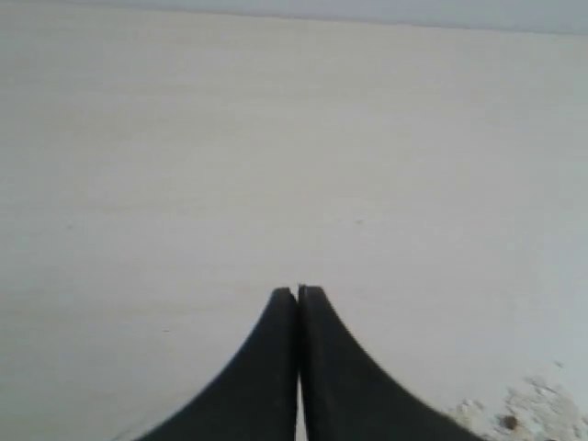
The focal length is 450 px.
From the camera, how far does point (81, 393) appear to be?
0.828ft

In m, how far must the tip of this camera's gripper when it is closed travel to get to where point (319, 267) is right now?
0.191

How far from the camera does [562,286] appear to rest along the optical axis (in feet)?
1.070

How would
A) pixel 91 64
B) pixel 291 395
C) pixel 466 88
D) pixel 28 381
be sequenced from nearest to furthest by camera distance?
pixel 291 395
pixel 28 381
pixel 91 64
pixel 466 88

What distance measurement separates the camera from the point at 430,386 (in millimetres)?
278

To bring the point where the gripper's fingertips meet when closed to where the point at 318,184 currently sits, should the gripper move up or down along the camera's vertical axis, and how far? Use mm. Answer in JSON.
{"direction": "up", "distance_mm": 44}

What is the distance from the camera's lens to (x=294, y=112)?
37.9 cm

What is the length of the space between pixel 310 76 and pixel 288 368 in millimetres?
353

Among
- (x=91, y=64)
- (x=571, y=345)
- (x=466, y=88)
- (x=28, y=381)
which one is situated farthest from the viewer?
(x=466, y=88)

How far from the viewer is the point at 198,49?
0.404 m

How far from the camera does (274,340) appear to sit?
0.088 meters

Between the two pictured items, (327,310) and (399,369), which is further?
(399,369)

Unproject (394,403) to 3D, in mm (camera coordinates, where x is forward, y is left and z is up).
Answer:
(67, -15, -30)

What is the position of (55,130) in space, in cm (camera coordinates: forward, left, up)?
(34.2, 17.7, 5.2)

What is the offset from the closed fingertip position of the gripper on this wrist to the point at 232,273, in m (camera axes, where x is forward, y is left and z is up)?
(0.180, 0.041, -0.017)

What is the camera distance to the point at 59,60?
1.240 ft

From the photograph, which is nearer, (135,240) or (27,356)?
(27,356)

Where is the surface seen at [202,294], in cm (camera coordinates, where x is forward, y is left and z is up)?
(29.0, 5.7, -6.0)

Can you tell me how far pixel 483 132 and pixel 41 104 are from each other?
0.361 meters

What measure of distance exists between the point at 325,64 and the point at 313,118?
0.215 ft

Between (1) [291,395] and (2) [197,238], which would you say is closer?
(1) [291,395]

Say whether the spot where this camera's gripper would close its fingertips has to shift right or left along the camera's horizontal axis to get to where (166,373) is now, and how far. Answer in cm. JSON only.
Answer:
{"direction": "left", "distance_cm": 7.4}

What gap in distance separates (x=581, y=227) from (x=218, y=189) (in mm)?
281

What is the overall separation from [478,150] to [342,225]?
144 millimetres

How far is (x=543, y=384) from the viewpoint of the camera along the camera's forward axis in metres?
0.288

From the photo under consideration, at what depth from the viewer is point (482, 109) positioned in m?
0.407

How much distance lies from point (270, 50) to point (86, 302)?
0.262m
